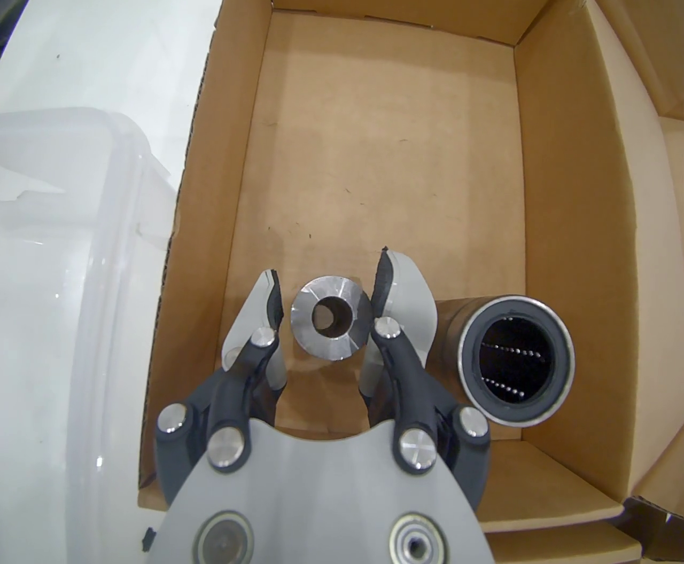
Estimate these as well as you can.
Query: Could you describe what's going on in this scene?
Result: A grey and black two-fingered gripper reaches into an open cardboard box, with its fingers on either side of a round silver metal part with a hole in it. A larger cylinder with a dark interior lies to the right, and a translucent plastic container is on the white surface to the left of the box.
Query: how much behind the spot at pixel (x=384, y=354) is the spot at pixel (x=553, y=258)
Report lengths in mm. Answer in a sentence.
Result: The extra depth of the spot at pixel (x=553, y=258) over the spot at pixel (x=384, y=354) is 70 mm.
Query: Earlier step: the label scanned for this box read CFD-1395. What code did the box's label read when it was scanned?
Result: CFD-1395
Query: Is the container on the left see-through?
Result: Yes, it's translucent
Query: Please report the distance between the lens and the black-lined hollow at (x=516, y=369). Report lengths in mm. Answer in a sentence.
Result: The range from the camera to the black-lined hollow at (x=516, y=369) is 114 mm.
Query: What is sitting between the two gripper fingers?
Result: A silver metal ring-shaped part
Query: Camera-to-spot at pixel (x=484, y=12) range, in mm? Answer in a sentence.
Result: The distance from the camera to the spot at pixel (x=484, y=12) is 173 mm.
